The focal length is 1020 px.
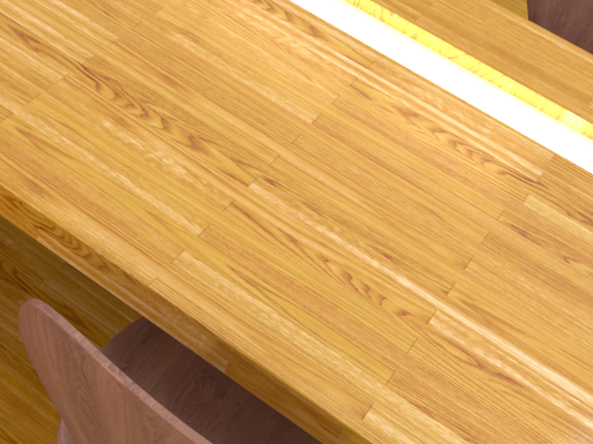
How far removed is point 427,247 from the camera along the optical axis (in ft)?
3.74

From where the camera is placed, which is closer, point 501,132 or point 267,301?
point 267,301

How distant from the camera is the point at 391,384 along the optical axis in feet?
3.30

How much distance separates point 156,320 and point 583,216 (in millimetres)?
534

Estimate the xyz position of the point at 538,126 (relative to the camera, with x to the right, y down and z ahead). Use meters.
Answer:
(0.32, -0.13, 1.37)

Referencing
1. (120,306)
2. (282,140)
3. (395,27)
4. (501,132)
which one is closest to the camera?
(282,140)

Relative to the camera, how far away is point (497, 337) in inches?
42.6

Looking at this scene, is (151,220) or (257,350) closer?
(257,350)

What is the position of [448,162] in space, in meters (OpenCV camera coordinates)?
(0.18, -0.07, 1.24)

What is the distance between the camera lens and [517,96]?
55.1 inches

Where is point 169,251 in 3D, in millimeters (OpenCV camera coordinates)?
(-130, 31, 1037)

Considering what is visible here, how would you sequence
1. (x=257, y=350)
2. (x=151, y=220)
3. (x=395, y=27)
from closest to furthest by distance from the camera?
(x=257, y=350) < (x=151, y=220) < (x=395, y=27)

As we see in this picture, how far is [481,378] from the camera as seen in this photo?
104 cm

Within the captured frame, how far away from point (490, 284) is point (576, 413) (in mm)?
161

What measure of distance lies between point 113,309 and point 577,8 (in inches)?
49.1

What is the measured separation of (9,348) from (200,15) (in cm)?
65

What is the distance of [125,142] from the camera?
1123 millimetres

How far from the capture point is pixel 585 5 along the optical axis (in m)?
2.27

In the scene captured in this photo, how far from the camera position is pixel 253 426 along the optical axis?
1205 millimetres

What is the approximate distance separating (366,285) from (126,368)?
31 centimetres

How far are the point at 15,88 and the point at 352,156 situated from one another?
0.40m

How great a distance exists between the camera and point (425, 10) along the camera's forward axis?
1.44 m

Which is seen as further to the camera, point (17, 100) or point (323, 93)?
point (323, 93)
